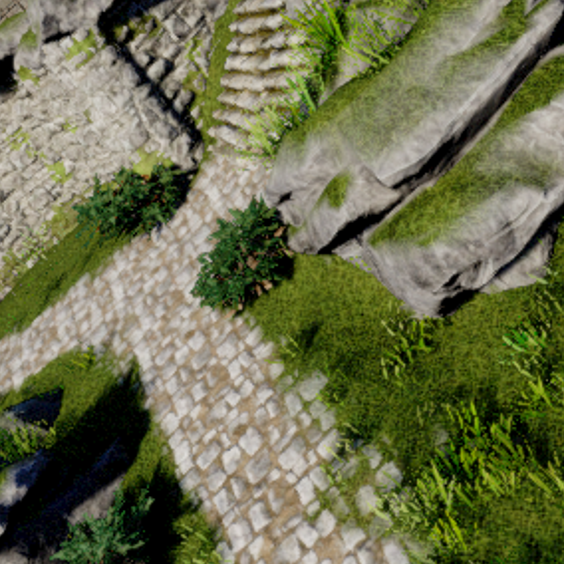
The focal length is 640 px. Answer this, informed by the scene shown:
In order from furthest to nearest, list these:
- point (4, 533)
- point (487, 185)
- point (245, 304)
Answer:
point (245, 304)
point (4, 533)
point (487, 185)

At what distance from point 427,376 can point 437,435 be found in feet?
3.12

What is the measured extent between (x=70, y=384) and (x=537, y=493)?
936 centimetres

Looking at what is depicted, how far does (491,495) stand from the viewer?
5.60m

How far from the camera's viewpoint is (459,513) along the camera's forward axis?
18.7 feet

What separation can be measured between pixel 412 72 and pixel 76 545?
6.87 m

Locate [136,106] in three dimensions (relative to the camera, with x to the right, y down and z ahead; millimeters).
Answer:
(-2924, -3609, 14703)

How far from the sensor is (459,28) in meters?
6.72

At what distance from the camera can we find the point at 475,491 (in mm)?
5796

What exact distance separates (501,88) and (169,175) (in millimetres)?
9657

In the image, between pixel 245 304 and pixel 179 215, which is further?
pixel 179 215

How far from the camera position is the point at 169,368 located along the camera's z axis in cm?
1062

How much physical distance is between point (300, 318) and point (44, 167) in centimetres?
1207

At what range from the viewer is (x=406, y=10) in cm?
752

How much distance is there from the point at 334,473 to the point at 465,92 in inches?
169

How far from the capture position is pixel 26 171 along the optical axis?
62.0 feet

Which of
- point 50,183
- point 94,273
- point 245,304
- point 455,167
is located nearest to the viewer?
point 455,167

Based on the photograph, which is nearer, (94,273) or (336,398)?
(336,398)

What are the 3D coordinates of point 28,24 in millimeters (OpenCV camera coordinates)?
(-5607, -5773, 16639)

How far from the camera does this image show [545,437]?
19.1 ft

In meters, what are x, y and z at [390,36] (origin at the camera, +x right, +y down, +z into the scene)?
(1.24, -2.64, 7.19)

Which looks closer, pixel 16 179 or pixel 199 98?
pixel 199 98

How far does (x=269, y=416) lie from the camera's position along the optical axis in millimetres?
8321
